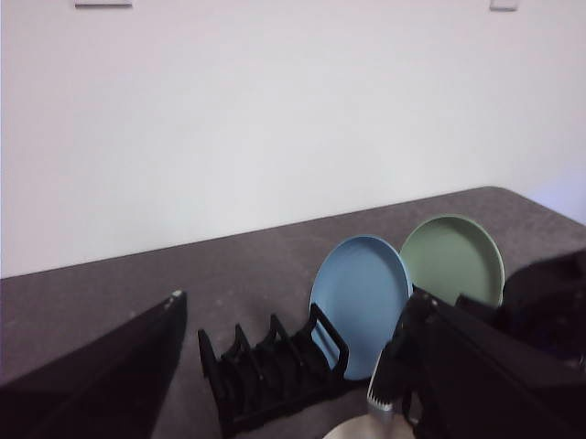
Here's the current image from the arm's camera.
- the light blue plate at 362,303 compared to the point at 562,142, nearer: The light blue plate at 362,303
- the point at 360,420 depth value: 0.523 m
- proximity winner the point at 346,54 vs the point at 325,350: The point at 325,350
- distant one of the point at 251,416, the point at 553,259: The point at 251,416
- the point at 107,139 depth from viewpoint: 0.765 m
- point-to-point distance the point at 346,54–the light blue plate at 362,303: 0.535 m
